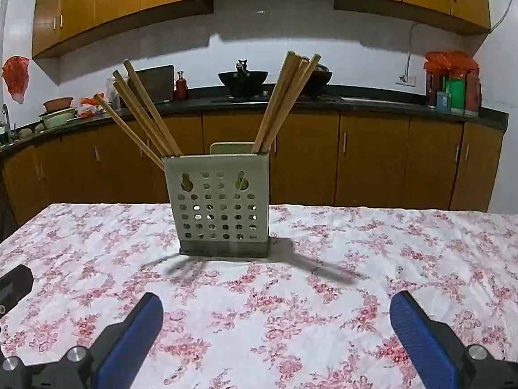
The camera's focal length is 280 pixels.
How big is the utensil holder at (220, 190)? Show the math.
True size ≈ 15.6 cm
Opposite edges: (215, 143), (216, 256)
Size in the image = √((216 - 215)² + (256 - 143)²) = 113 px
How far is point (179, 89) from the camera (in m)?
1.795
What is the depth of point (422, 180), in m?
1.514
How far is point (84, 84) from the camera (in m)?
1.798
